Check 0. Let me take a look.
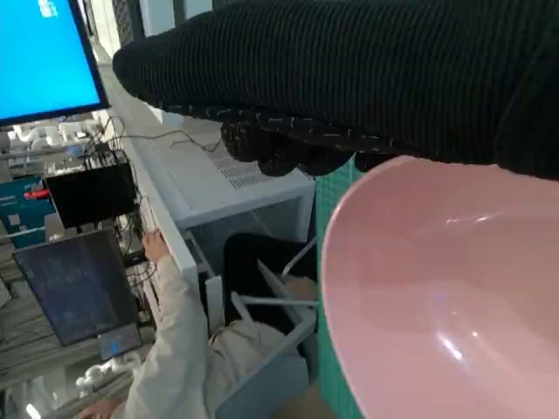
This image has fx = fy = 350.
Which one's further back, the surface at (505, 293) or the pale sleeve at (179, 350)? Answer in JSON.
{"estimate": "pale sleeve at (179, 350)"}
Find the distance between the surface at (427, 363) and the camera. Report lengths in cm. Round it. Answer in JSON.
{"estimate_cm": 18}
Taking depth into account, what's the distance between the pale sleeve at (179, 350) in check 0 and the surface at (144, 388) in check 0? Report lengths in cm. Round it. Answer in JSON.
{"estimate_cm": 10}
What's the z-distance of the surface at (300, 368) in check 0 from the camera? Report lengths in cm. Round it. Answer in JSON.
{"estimate_cm": 100}
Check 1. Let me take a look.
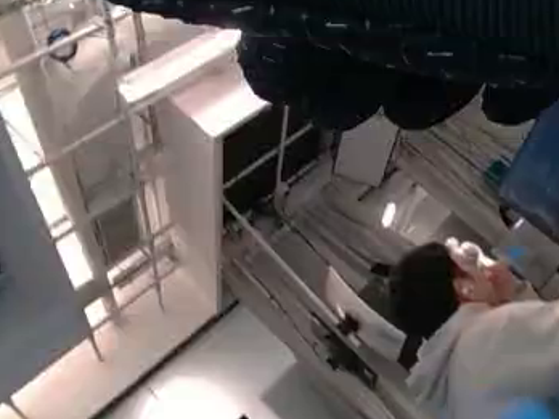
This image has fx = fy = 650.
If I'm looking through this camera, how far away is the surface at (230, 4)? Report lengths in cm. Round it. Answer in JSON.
{"estimate_cm": 8}
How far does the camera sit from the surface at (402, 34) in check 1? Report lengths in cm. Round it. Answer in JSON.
{"estimate_cm": 7}
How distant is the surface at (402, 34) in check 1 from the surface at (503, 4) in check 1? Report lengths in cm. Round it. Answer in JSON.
{"estimate_cm": 1}
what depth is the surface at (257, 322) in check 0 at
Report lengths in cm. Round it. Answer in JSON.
{"estimate_cm": 99}
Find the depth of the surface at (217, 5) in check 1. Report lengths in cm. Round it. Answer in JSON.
{"estimate_cm": 8}
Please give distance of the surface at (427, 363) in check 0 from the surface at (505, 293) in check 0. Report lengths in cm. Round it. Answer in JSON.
{"estimate_cm": 5}
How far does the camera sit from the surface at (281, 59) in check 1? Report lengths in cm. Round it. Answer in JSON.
{"estimate_cm": 10}
